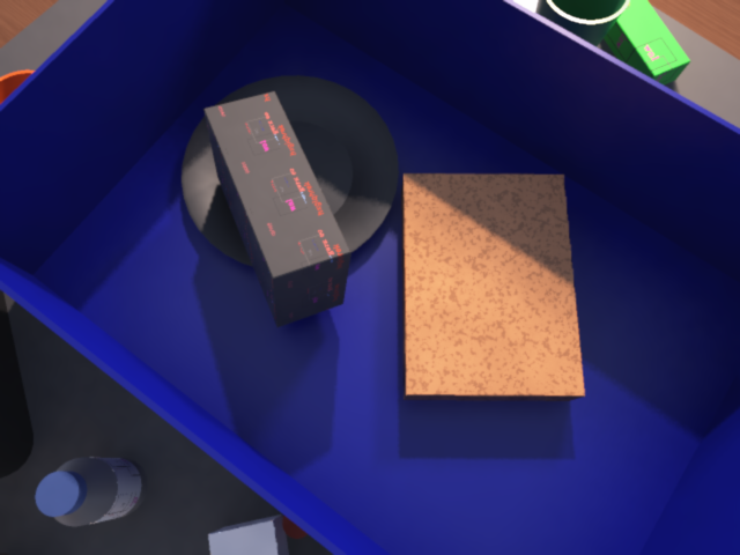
which nearer the point at (465, 156) vs the bottle @ (91, 490): the bottle @ (91, 490)
the point at (697, 1) vs the point at (600, 408) depth delta: 111.2 cm
camera depth of the box @ (646, 43): 62.2 cm
